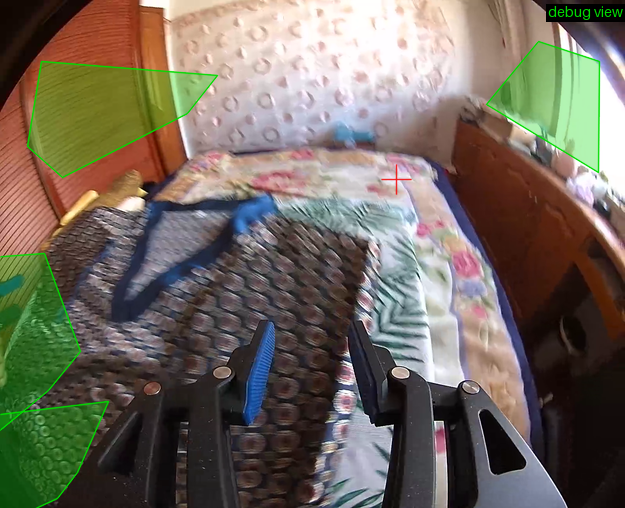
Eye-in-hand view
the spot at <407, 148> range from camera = 172.9 cm
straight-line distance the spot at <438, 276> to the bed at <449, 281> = 3.6 cm
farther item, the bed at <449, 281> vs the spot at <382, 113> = the spot at <382, 113>
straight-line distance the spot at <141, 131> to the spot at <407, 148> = 188.2 cm
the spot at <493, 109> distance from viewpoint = 96.6 cm
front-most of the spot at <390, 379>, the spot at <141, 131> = the spot at <390, 379>
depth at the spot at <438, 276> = 60.6 cm
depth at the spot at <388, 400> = 6.8 cm
